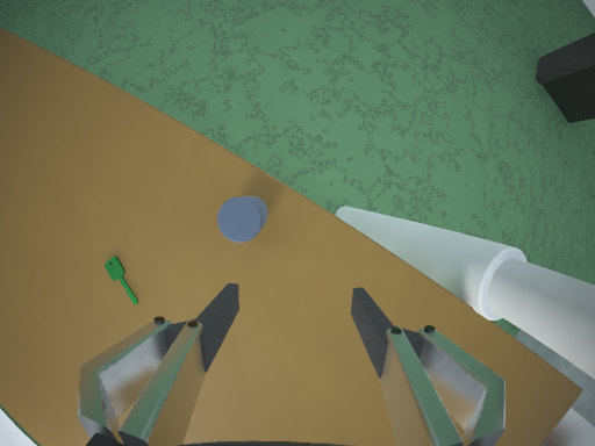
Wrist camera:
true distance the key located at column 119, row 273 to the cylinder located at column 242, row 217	0.170 metres
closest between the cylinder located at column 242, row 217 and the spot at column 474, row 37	the cylinder located at column 242, row 217
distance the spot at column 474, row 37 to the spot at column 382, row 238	1.504 metres
